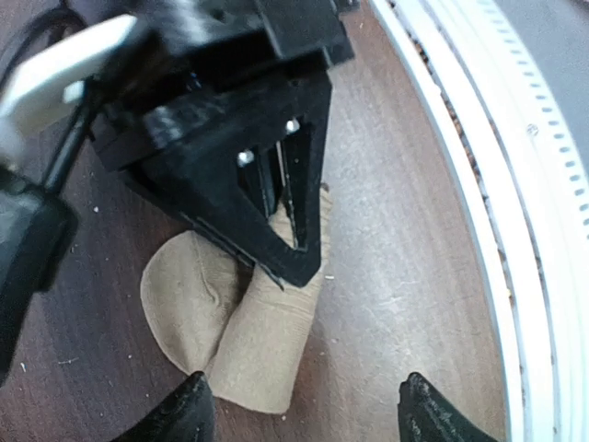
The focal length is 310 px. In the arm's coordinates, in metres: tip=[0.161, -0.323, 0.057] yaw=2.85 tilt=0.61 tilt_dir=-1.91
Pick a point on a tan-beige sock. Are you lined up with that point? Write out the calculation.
Tan-beige sock: pixel (252, 370)
Going straight down, the gripper lands at: (303, 369)
Offset right in the image ≈ -0.021 m
Offset up in the image ≈ 0.001 m
Image right, in the arm's axes = (cos(yaw), sin(yaw)) = (cos(2.85), sin(2.85)) = (-0.958, 0.287)
Image up, in the arm's axes = (-sin(yaw), cos(yaw)) = (-0.287, -0.958)
Move = offset right × image right + offset up × image up = -0.021 × (-0.958, 0.287) + 0.001 × (-0.287, -0.958) = (0.020, -0.007) m
Goal = tip + move = (0.161, -0.323) + (0.020, -0.007) = (0.181, -0.330) m
Length of the move = √(0.020² + (-0.007)²) = 0.021 m
Lined up (within 0.02 m)? 0.021 ≥ 0.02, so no
